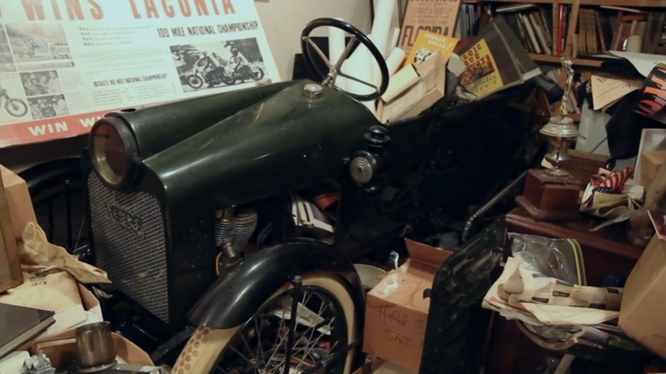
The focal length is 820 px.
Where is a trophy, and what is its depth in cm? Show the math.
Pixel: (555, 180)
Opposite edges: (546, 219), (570, 61)
Size in the image = sqrt((570 - 546)^2 + (219 - 61)^2) = 160 px
Actual size ≈ 43.4 cm
Depth = focal length * actual size / size in the image = 820 * 43.4 / 160 = 222.4 cm
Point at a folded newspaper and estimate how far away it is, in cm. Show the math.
Pixel: (550, 298)
Opposite edges: (488, 289), (618, 308)
Size in the image = sqrt((618 - 488)^2 + (308 - 289)^2) = 131 px
Actual size ≈ 31.2 cm
Depth = focal length * actual size / size in the image = 820 * 31.2 / 131 = 195.3 cm
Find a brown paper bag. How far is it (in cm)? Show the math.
Pixel: (55, 257)
Opposite edges: (21, 241), (110, 282)
Size in the image = sqrt((110 - 21)^2 + (282 - 241)^2) = 98 px
Actual size ≈ 25.4 cm
Depth = focal length * actual size / size in the image = 820 * 25.4 / 98 = 212.5 cm
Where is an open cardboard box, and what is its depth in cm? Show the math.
Pixel: (67, 349)
Opposite edges: (23, 346), (149, 356)
Size in the image = sqrt((149 - 23)^2 + (356 - 346)^2) = 126 px
Actual size ≈ 31.0 cm
Depth = focal length * actual size / size in the image = 820 * 31.0 / 126 = 201.7 cm
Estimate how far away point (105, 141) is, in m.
2.143
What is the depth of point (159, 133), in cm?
214.9
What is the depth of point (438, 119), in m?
2.690
